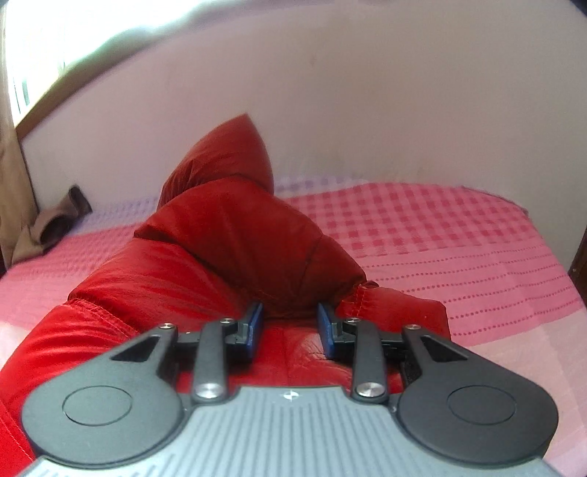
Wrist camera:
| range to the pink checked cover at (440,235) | 335 mm |
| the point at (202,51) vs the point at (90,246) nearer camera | the point at (202,51) |
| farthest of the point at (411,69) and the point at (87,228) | the point at (87,228) |
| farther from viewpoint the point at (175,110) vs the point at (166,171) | the point at (166,171) |
